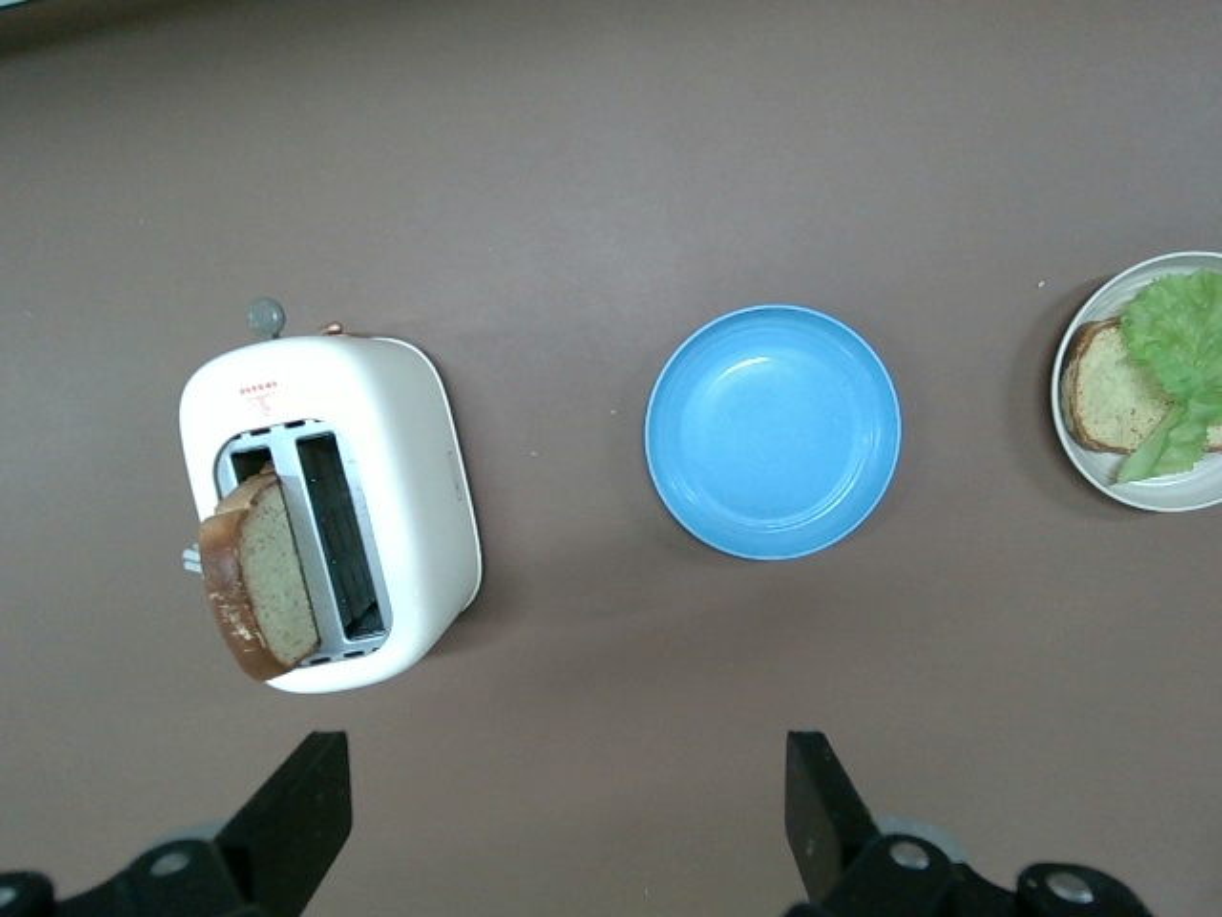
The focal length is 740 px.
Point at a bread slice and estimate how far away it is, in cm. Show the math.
Position in the image: (249, 549)
Edges: (232, 494), (278, 673)
Span in the image = sqrt((278 - 232)^2 + (673 - 494)^2) = 185 px
True span: about 10.3 cm
Depth = focal length * true span / span in the image = 740 * 10.3 / 185 = 41.2 cm
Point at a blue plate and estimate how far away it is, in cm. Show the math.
Position in the image: (774, 405)
Edges: (646, 432), (900, 432)
Span in the image = 900 - 646 = 254 px
True span: about 19.9 cm
Depth = focal length * true span / span in the image = 740 * 19.9 / 254 = 58.0 cm
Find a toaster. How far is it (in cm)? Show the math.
Position in the image: (350, 419)
Edges: (295, 337), (375, 681)
Span in the image = sqrt((375 - 295)^2 + (681 - 337)^2) = 353 px
True span: about 21.7 cm
Depth = focal length * true span / span in the image = 740 * 21.7 / 353 = 45.5 cm
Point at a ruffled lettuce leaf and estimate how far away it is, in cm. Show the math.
Position in the image: (1173, 319)
Edges: (1168, 472), (1173, 275)
Span in the image = sqrt((1173 - 1168)^2 + (472 - 275)^2) = 197 px
True span: about 15.1 cm
Depth = focal length * true span / span in the image = 740 * 15.1 / 197 = 56.7 cm
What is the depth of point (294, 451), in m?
0.450
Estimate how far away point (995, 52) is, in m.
0.561
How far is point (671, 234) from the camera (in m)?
0.583
